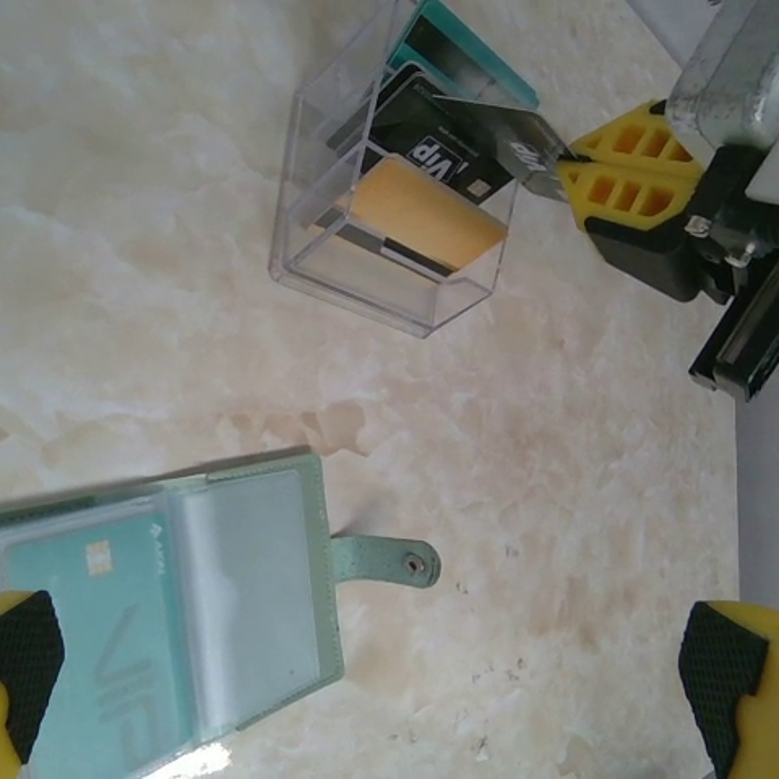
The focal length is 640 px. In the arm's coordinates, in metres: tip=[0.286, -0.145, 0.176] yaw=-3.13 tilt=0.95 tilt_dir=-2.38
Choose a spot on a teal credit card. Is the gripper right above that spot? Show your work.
Teal credit card: at (119, 718)
Spot straight below the gripper: (25, 546)
Gap right in the picture ~ 0.035 m
Gap up in the picture ~ -0.061 m
Picture right, in the arm's axes = (cos(yaw), sin(yaw)) = (cos(-3.13), sin(-3.13)) = (-1.000, -0.012)
Picture up, in the arm's axes = (-sin(yaw), cos(yaw)) = (0.012, -1.000)
Move = gap right * picture right + gap up * picture up = 0.035 * (-1.000, -0.012) + (-0.061) * (0.012, -1.000) = (-0.036, 0.061) m
Target = tip + move = (0.286, -0.145) + (-0.036, 0.061) = (0.250, -0.084) m
Distance to move = sqrt((-0.036)**2 + 0.061**2) = 0.071 m
Lined up (within 0.02 m)? 0.071 >= 0.02, so no
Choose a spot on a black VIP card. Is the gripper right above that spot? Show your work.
Black VIP card: at (529, 146)
Spot straight below the gripper: (25, 546)
Gap right in the picture ~ 0.150 m
Gap up in the picture ~ 0.157 m
Picture right, in the arm's axes = (cos(yaw), sin(yaw)) = (cos(-3.13), sin(-3.13)) = (-1.000, -0.012)
Picture up, in the arm's axes = (-sin(yaw), cos(yaw)) = (0.012, -1.000)
Move = gap right * picture right + gap up * picture up = 0.150 * (-1.000, -0.012) + 0.157 * (0.012, -1.000) = (-0.148, -0.159) m
Target = tip + move = (0.286, -0.145) + (-0.148, -0.159) = (0.138, -0.304) m
Distance to move = sqrt((-0.148)**2 + (-0.159)**2) = 0.217 m
Lined up (within 0.02 m)? 0.217 >= 0.02, so no
